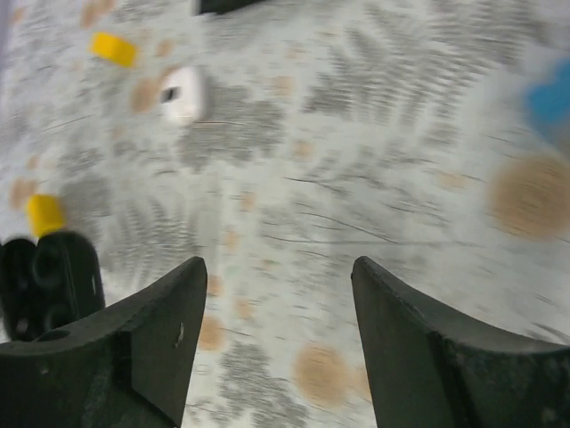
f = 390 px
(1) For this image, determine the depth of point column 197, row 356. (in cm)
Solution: 32.4 cm
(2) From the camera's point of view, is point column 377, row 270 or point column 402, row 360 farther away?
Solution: point column 377, row 270
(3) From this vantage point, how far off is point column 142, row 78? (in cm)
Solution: 41.1 cm
